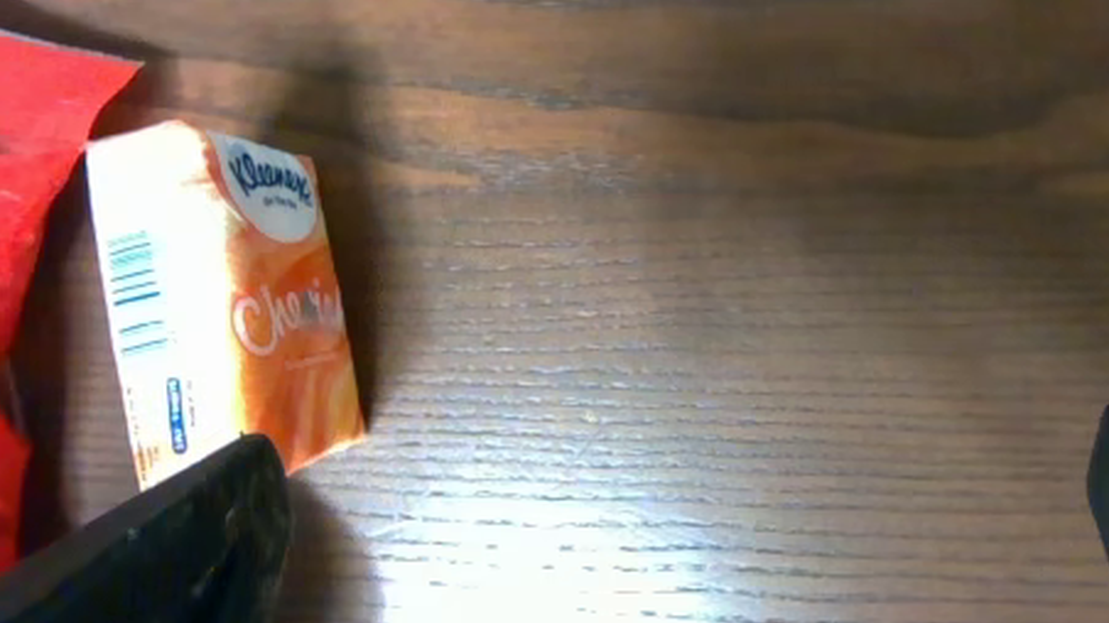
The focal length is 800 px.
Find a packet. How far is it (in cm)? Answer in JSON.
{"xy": [217, 263], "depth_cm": 15.4}
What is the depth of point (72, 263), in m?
0.208
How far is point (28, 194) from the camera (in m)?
0.182
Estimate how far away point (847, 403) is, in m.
0.191
